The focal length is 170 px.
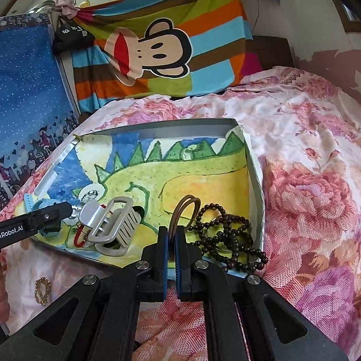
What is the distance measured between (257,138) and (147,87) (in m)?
0.93

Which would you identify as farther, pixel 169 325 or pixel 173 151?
pixel 173 151

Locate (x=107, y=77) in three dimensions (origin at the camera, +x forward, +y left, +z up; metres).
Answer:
(1.036, 0.536, 0.788)

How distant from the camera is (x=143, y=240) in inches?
6.81

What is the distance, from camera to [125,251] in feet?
0.49

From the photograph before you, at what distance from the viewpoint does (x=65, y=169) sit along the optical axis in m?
0.29

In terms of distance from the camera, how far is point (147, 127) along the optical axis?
1.013ft

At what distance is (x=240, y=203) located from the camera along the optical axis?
0.18 m

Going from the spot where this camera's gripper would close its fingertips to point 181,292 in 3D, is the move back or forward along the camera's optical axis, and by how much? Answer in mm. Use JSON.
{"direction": "back", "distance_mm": 64}

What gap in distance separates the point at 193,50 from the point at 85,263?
4.563 ft

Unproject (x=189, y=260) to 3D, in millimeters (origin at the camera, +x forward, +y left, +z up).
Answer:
(83, -5, -42)

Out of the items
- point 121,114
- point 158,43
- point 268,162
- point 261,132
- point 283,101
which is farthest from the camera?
point 158,43

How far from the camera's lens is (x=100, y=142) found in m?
0.33

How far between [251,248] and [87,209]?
162mm

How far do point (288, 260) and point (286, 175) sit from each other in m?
0.13

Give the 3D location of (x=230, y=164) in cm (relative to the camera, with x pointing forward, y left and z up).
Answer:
(22.6, -6.9, 2.2)

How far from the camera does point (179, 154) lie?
0.896ft

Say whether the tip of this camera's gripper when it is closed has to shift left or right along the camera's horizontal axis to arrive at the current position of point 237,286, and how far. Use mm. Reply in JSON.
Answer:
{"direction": "right", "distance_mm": 36}

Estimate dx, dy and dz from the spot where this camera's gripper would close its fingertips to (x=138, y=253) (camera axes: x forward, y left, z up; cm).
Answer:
(2.4, 3.1, -3.0)

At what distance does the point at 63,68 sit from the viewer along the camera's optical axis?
0.89 meters

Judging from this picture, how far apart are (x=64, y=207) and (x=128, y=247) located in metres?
0.09

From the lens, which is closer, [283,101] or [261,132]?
[261,132]

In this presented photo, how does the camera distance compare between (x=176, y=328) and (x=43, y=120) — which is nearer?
(x=176, y=328)

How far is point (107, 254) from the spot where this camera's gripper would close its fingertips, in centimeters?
7.1

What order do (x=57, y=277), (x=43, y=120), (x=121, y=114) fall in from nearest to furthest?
1. (x=57, y=277)
2. (x=121, y=114)
3. (x=43, y=120)

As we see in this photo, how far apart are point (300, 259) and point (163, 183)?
0.620 feet

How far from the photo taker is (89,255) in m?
0.14
